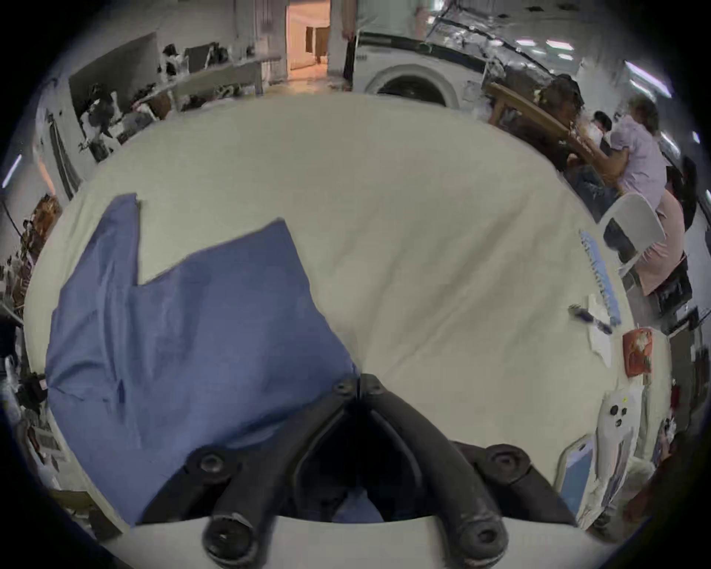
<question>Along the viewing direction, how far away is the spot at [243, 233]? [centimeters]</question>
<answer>~17.3 cm</answer>
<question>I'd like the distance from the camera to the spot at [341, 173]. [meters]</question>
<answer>~0.225 m</answer>
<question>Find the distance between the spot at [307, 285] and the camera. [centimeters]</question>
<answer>~15.0 cm</answer>
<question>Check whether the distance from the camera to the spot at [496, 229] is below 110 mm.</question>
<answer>no</answer>
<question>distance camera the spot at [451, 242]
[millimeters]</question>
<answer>~184 mm</answer>
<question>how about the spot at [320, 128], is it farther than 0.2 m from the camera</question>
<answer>yes</answer>
